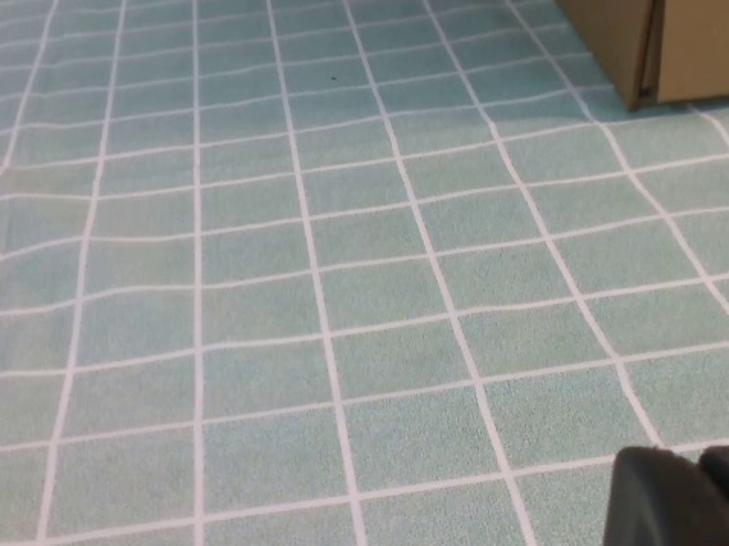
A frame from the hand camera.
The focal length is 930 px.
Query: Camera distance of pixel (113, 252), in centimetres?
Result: 40.6
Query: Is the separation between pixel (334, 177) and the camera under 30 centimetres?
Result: No.
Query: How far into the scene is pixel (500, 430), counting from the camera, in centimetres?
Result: 30.7
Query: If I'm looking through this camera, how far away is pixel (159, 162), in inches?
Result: 18.3
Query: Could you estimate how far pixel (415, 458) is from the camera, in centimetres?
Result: 30.0
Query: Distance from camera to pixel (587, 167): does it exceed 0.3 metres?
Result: Yes.
